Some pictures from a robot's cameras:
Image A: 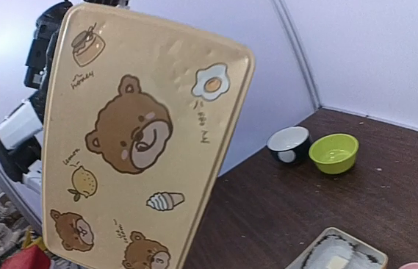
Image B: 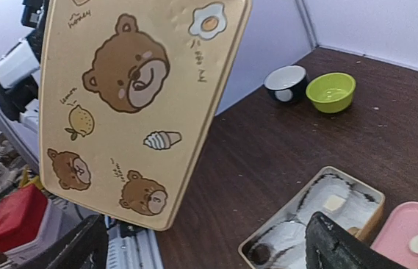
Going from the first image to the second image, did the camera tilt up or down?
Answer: down
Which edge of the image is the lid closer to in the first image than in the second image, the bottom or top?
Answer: bottom
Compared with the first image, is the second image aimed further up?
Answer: no
